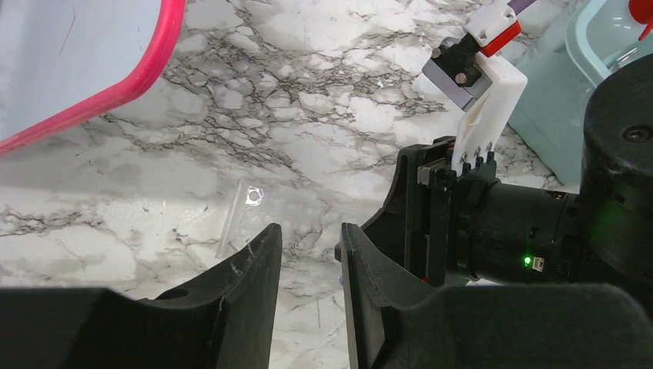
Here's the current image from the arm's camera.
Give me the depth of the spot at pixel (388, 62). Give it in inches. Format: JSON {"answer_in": 15.8}
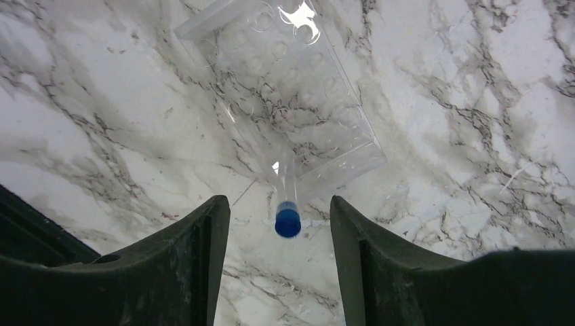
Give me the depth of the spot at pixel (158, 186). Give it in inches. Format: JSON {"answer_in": 9.3}
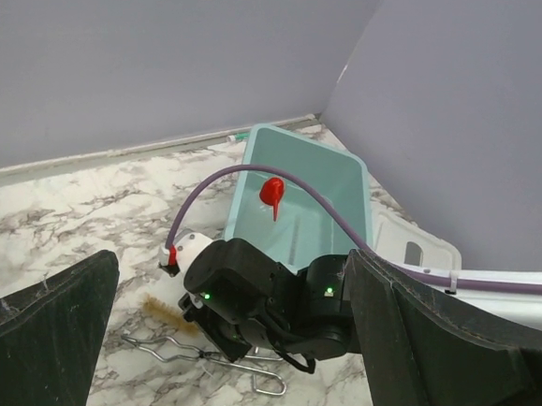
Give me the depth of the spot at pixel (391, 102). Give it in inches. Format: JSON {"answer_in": 36.2}
